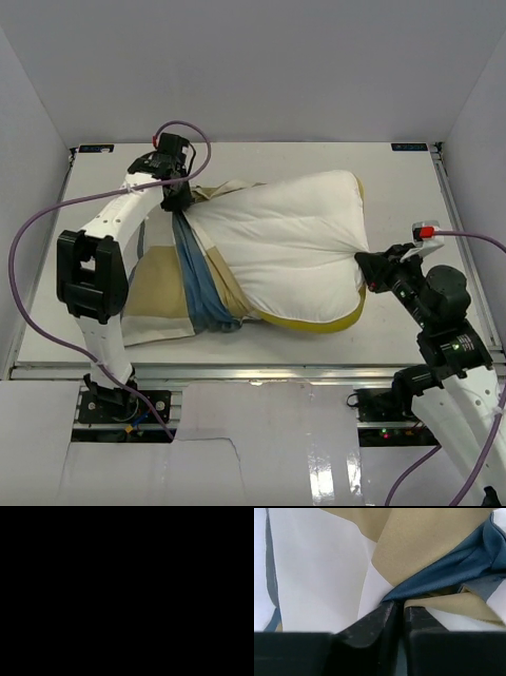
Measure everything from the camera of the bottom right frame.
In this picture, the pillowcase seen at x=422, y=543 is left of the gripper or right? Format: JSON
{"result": "right"}
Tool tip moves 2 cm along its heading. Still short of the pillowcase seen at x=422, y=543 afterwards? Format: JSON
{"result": true}
